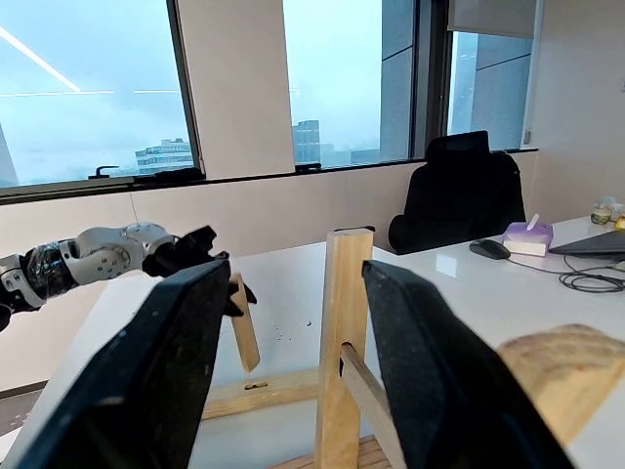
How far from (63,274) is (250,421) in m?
0.28

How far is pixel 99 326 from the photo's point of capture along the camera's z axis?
0.57 meters

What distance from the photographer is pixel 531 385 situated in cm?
8.6

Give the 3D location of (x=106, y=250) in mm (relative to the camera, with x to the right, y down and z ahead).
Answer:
(-244, -1, 367)

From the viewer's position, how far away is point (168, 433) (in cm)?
6.3

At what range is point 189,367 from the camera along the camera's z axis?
0.236 ft

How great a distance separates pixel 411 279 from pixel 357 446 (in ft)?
0.80

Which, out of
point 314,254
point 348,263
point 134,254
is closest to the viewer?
point 348,263

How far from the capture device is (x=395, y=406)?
0.271 ft

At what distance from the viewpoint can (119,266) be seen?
0.37 meters

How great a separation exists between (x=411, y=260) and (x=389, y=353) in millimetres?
756

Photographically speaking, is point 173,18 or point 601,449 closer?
point 601,449

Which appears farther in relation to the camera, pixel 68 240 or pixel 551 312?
pixel 551 312

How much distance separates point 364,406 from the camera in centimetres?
20.9

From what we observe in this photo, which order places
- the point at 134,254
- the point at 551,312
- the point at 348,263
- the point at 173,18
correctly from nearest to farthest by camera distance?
the point at 348,263, the point at 134,254, the point at 551,312, the point at 173,18

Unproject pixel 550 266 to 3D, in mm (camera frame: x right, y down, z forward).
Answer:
(562, 34, 678)

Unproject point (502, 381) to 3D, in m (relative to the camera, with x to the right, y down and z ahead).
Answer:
(0.037, 0.024, 0.055)

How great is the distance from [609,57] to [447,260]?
1.87 meters

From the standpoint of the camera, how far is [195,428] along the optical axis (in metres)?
0.08

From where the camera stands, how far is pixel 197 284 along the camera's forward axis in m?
0.08

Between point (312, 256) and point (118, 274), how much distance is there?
571 mm

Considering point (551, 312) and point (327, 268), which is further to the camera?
point (551, 312)

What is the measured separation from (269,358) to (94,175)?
137.5cm
